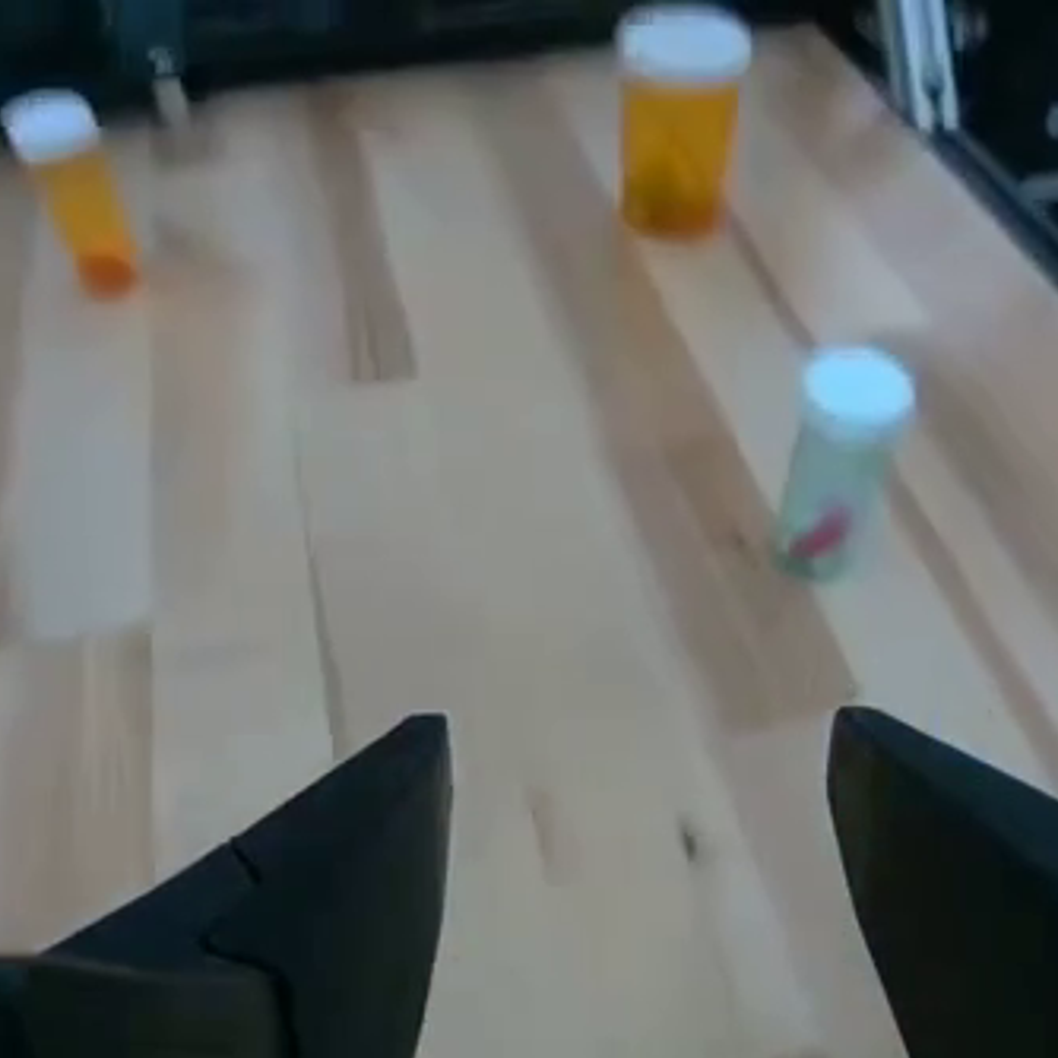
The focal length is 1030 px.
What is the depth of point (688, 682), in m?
0.264
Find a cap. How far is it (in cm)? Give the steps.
Location: (856, 381)
Edges: (806, 392), (913, 392)
Size in the image = 913 - 806 = 107 px
Real size: about 2.6 cm
Distance from the camera = focal length * real size / size in the image = 1030 * 2.6 / 107 = 25.0 cm
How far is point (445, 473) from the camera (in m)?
0.311
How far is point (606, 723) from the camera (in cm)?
25.7
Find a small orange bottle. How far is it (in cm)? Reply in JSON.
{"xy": [45, 121], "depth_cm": 32.6}
